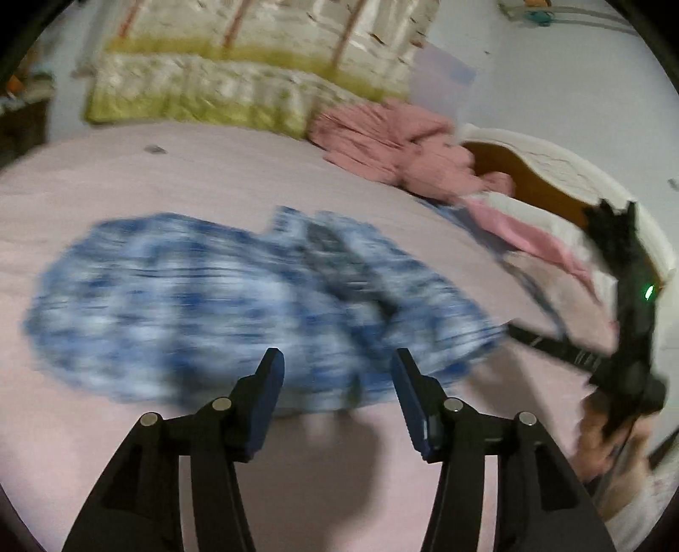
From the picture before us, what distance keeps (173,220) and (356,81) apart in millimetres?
1188

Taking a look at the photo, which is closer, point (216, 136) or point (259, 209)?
point (259, 209)

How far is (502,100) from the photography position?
992mm

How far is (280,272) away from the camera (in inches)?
8.54

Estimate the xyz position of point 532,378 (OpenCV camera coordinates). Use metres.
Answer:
(0.275, 0.129, 0.278)

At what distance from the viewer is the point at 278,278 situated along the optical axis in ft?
0.672

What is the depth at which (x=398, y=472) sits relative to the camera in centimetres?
14.2

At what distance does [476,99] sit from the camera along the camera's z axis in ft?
3.740

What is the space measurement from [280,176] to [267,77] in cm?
72.0

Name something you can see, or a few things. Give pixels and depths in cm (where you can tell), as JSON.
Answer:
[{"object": "crumpled pink blanket", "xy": [395, 145], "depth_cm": 88.1}, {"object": "headboard", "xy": [531, 170], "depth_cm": 86.9}, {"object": "blue plaid garment", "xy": [221, 306]}, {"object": "pink bed", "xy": [212, 170], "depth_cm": 46.0}]

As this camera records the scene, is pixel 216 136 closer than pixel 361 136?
Yes

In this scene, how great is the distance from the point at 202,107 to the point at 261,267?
1133 mm

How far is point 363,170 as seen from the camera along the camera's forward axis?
864 mm

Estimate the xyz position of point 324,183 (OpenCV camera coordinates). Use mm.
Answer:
(-37, -257, 610)

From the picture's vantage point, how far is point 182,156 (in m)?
0.477

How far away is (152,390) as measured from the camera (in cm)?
11.2

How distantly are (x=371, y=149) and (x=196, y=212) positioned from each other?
777 mm

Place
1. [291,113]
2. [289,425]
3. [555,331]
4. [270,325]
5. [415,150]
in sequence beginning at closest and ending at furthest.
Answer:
[289,425]
[270,325]
[555,331]
[415,150]
[291,113]
